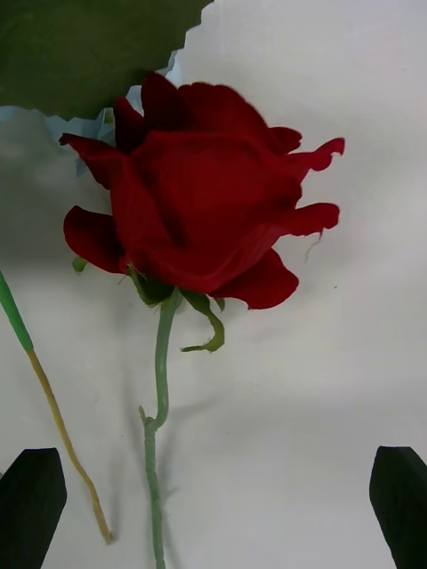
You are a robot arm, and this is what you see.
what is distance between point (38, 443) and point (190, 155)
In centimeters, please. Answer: 18.3 centimeters
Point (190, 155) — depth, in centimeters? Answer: 8.6 centimeters
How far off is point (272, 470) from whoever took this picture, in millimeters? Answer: 196 millimeters
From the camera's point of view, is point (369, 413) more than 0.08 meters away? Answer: Yes
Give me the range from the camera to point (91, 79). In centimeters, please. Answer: 9.1 centimeters
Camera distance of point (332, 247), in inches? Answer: 6.3 inches
